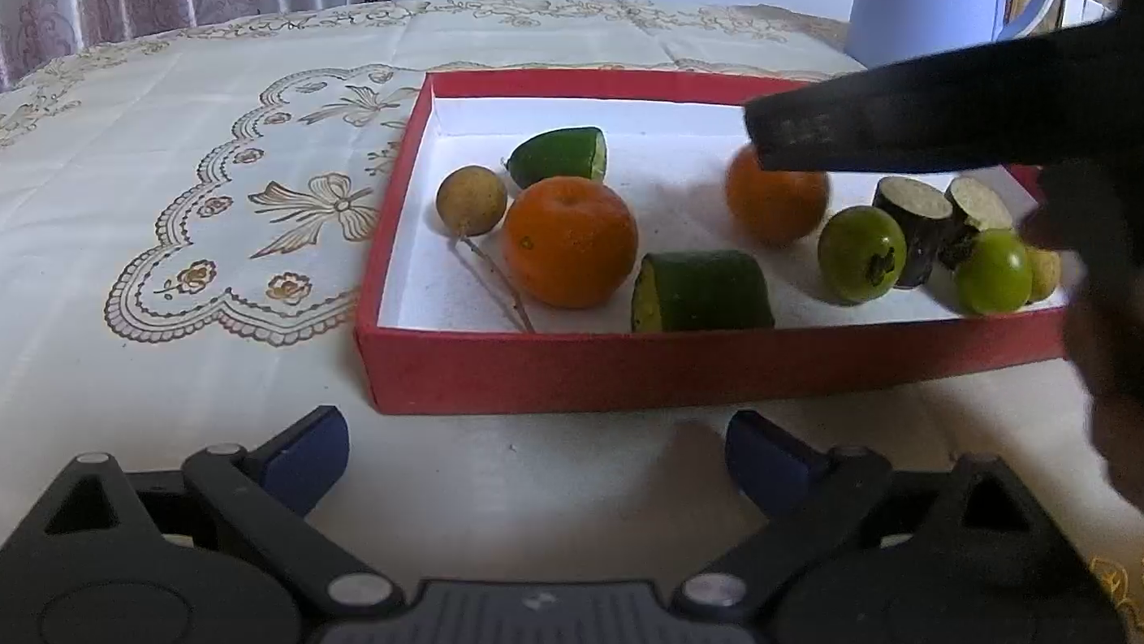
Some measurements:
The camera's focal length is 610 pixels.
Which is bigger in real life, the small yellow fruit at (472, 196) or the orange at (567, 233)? orange
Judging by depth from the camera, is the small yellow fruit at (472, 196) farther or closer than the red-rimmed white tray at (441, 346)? farther
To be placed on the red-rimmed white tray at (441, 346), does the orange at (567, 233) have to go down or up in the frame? down
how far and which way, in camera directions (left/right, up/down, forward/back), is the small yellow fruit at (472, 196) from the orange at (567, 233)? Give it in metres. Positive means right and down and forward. (-0.033, -0.016, 0.038)
